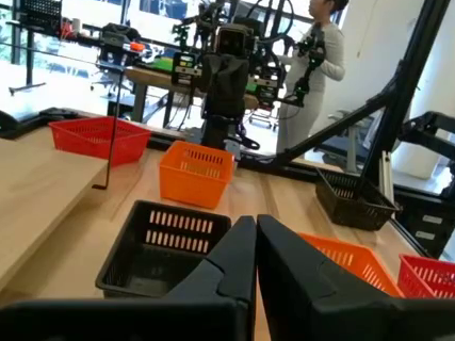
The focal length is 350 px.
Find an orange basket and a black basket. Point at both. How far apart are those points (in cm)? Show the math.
Orange basket: pixel (182, 182), depth ≈ 53.1 cm
Black basket: pixel (362, 213), depth ≈ 60.2 cm
Offset across the image ≈ 31.2 cm
Depth offset = 60.2 − 53.1 = 7.1 cm
Distance = √(offset across the image² + depth offset²) = √(31.2² + 7.1²) = 32.0 cm
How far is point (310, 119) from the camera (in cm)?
220.1
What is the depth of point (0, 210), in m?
0.339
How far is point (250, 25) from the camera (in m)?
0.653
